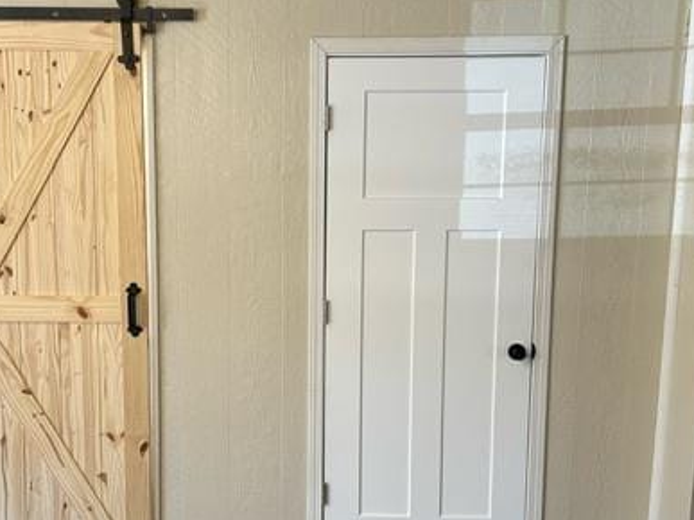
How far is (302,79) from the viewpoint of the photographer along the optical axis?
2.63 meters

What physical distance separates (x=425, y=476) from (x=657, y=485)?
92 cm

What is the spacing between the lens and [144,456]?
2.65 meters

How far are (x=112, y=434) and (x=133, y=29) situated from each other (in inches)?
61.6

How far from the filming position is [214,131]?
262 cm

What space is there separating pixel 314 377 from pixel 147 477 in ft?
2.59

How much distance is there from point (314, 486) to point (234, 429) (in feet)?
1.32

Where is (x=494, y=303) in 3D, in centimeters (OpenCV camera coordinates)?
(57, 18, 271)

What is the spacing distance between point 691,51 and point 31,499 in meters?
3.09

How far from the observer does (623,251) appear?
272cm

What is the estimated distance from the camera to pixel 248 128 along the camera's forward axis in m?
2.63

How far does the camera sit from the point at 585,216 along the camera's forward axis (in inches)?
107

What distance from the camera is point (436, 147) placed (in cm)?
266

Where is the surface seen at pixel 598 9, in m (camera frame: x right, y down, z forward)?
(0.93, -0.92, 2.68)

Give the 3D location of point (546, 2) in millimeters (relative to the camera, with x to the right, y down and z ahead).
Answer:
(733, -949, 2662)

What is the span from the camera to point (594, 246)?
2717 millimetres

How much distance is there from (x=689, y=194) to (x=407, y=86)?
1115 mm

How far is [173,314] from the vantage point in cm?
265
